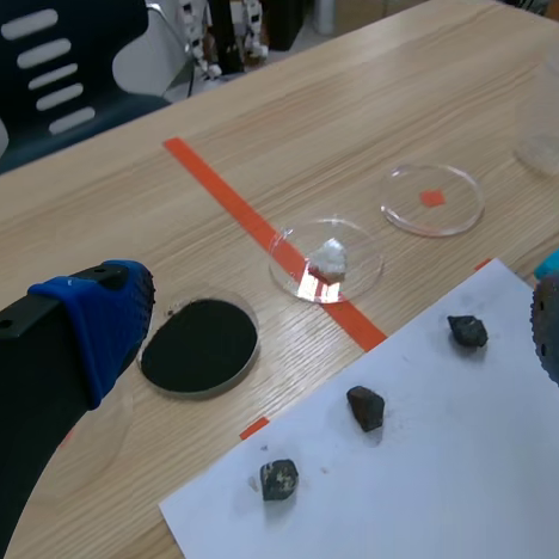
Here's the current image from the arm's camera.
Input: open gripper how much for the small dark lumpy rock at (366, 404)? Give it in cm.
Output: Around 2.0 cm.
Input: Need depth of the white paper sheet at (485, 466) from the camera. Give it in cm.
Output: Around 27.3 cm.
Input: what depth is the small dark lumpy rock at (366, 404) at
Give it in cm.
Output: Around 28.1 cm.
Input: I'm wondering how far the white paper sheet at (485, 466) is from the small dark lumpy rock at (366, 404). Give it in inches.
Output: Around 3.1 in.
